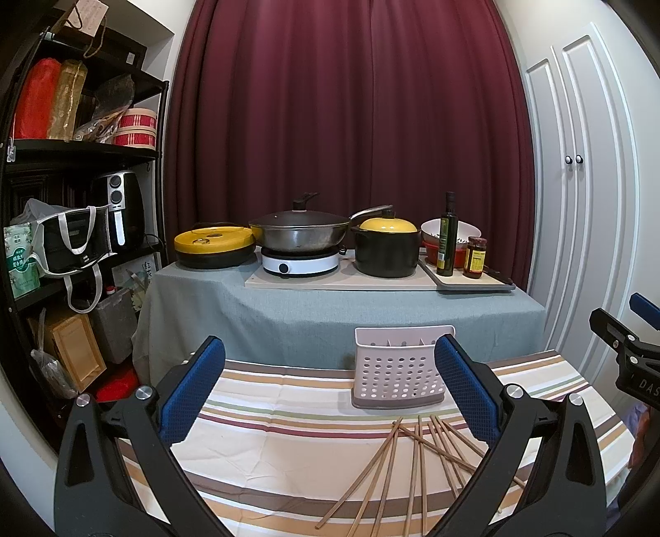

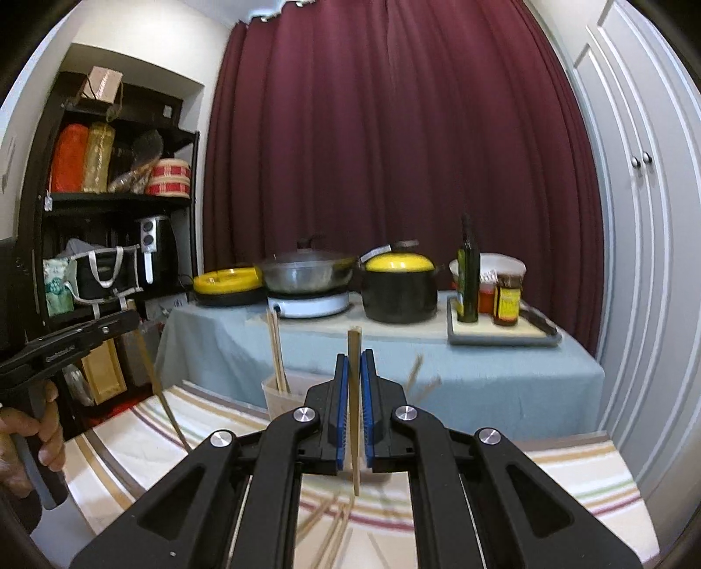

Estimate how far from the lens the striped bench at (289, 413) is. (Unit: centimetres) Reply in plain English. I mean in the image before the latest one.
It's about 40.4 cm away.

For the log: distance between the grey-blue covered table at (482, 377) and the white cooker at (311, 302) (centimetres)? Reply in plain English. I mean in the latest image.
roughly 46.9 cm

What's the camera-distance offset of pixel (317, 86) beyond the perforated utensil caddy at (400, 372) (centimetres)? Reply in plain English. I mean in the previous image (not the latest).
My estimate is 51.6 cm.

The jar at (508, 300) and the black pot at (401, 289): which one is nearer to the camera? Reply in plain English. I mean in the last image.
It's the jar.

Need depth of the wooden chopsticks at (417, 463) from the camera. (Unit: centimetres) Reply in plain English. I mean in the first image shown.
Maybe 28.6 cm.

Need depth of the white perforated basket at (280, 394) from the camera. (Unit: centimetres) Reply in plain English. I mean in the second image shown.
33.4 cm.

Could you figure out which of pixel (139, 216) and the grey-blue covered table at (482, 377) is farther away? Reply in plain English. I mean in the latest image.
That's pixel (139, 216).

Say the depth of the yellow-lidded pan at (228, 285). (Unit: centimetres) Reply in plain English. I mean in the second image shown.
It's roughly 78.1 cm from the lens.

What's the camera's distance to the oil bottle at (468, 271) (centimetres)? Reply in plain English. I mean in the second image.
60.0 cm or so.

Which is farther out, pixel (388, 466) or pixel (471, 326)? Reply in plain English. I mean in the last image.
Pixel (471, 326) is deeper.

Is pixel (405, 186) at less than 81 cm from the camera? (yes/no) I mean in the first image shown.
no

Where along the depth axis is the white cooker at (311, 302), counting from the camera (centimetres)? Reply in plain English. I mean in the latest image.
I'd say 72.2 cm.

